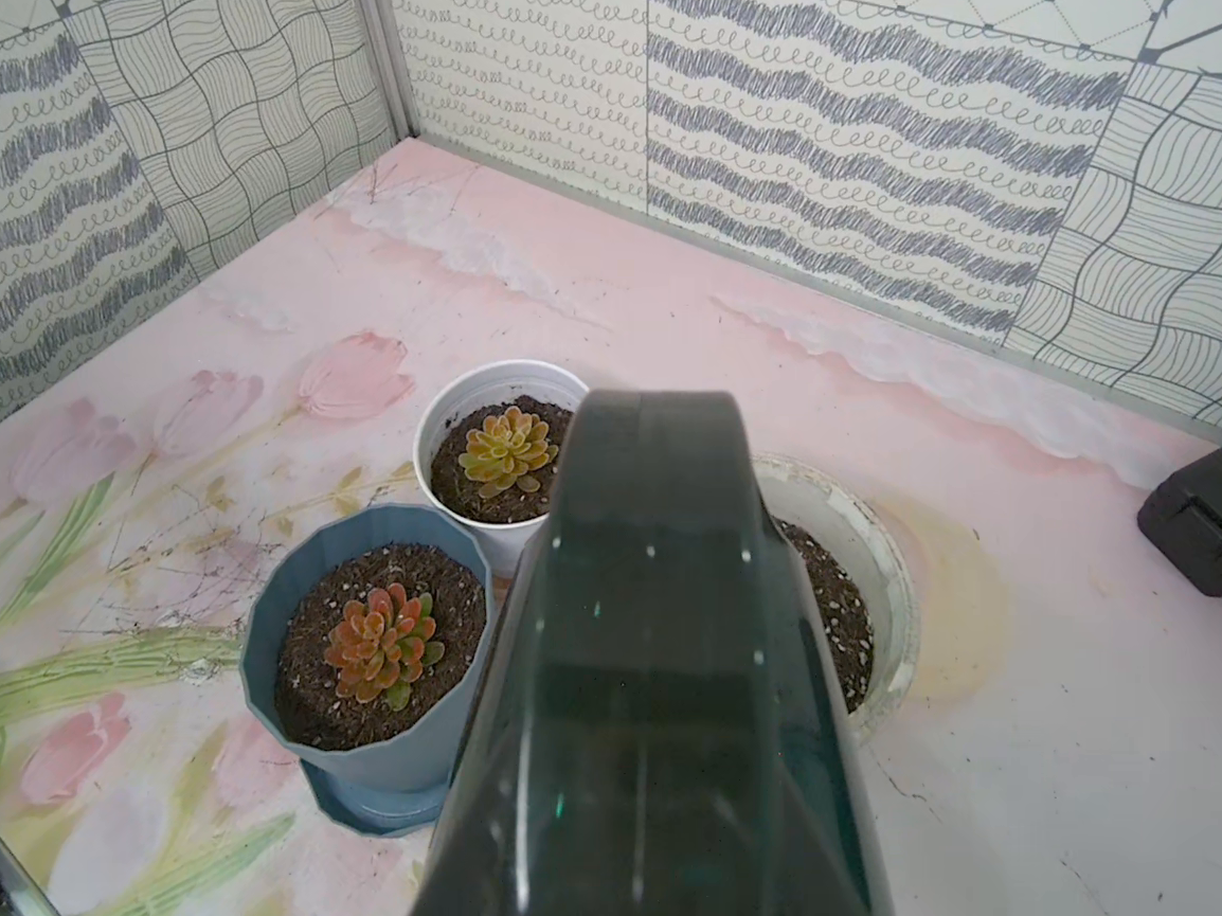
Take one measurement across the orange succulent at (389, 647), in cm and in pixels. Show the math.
True size ≈ 6.1 cm
Edges: (335, 627), (432, 664)
Apparent size = sqrt((432 - 335)^2 + (664 - 627)^2) = 104 px
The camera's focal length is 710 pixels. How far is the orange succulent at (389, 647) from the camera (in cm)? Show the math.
Distance from the camera = focal length * true size / apparent size = 710 * 6.1 / 104 = 41.6 cm
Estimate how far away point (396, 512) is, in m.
0.448
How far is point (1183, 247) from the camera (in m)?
0.571
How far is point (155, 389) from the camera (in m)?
0.685
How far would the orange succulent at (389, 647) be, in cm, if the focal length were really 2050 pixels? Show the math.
Distance from the camera = focal length * true size / apparent size = 2050 * 6.1 / 104 = 120.2 cm
